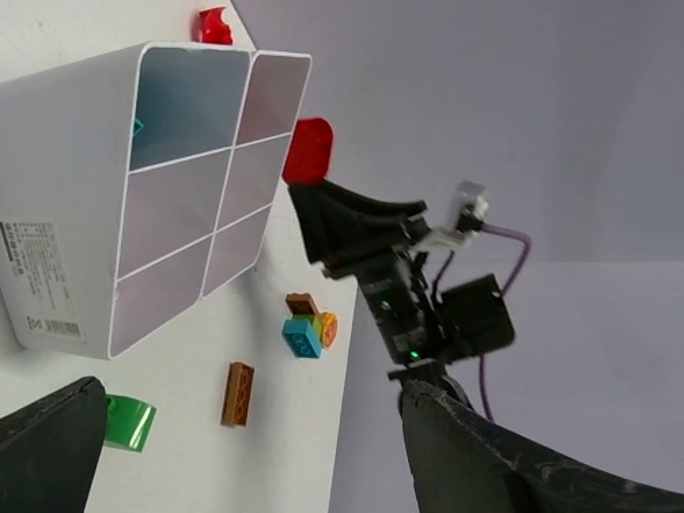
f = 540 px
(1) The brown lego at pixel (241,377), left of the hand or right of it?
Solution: That's left.
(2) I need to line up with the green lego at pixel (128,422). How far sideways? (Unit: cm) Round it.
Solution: 9 centimeters left.
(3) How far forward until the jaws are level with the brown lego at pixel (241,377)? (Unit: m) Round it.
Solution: 0.23 meters in the pointing direction.
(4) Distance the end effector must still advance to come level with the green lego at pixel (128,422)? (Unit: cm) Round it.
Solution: Estimated 9 centimeters.
